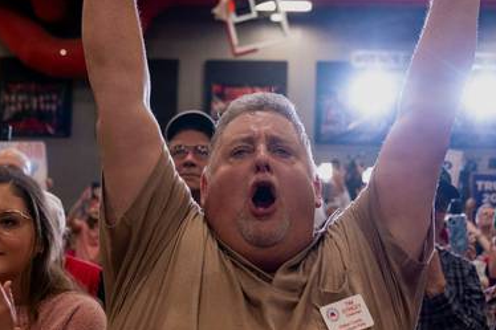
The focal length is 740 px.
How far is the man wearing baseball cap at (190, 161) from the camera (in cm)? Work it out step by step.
Opposite edges: (209, 115), (192, 195)
Real span ≈ 31.7 cm
Span in the image = sqrt((209 - 192)^2 + (195 - 115)^2) = 82 px
Distance = focal length * real span / span in the image = 740 * 31.7 / 82 = 286.1 cm
